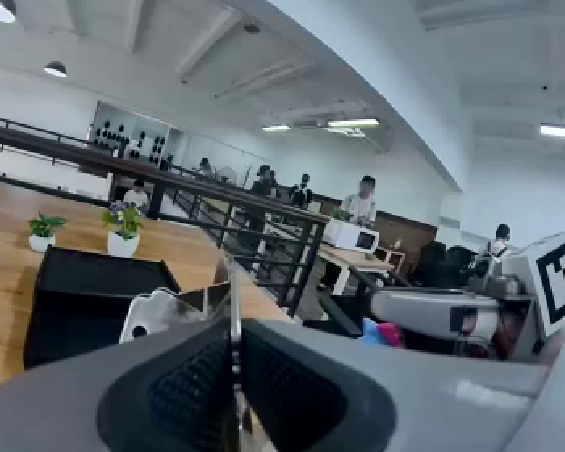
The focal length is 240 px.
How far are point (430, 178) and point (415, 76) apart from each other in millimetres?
2438

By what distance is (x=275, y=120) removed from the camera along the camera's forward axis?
5723 mm

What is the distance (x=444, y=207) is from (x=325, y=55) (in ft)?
11.802

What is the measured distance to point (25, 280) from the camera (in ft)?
0.988

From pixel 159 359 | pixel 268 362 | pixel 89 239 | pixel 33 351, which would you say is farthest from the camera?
pixel 89 239

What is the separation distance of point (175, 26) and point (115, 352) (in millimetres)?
5140

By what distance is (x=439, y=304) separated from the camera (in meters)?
0.176

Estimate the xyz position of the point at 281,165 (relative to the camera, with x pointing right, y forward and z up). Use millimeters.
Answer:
(4, 5857, 1475)

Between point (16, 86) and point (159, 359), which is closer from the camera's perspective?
point (159, 359)

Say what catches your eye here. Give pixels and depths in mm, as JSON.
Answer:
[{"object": "container", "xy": [94, 289], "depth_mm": 312}]

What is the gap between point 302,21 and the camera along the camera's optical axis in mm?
1284

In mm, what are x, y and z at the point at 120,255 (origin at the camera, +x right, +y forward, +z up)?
(-430, 564, -91)

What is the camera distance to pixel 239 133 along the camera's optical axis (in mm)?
5752

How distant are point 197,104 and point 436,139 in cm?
518.7

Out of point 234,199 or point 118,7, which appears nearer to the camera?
point 234,199

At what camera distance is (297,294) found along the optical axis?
2006mm

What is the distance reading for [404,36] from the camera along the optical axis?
1979 mm

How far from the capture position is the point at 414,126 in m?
2.353
